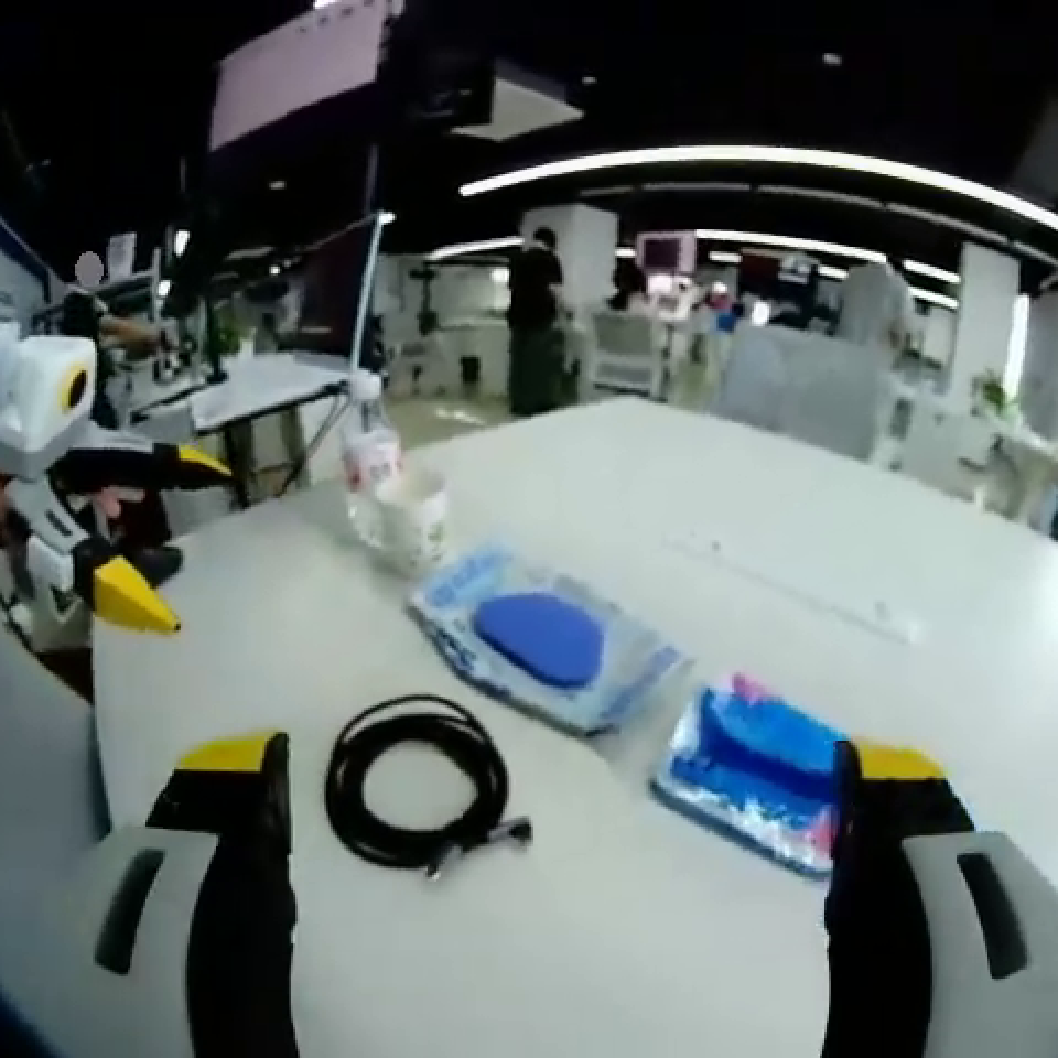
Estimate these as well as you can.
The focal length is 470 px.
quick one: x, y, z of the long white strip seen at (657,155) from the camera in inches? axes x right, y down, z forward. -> [36.3, -135.0, 121.4]
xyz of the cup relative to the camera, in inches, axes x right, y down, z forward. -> [-4.6, 0.3, 16.1]
